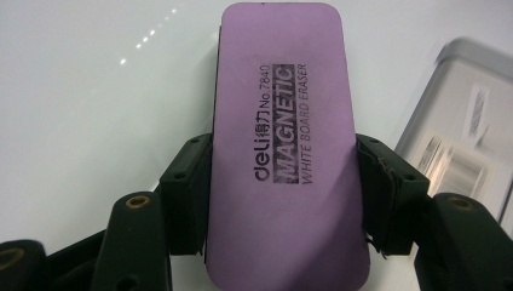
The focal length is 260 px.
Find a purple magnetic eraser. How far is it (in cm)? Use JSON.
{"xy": [286, 243], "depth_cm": 7.6}
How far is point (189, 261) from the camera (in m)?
0.108
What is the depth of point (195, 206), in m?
0.070
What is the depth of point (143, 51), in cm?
14.2
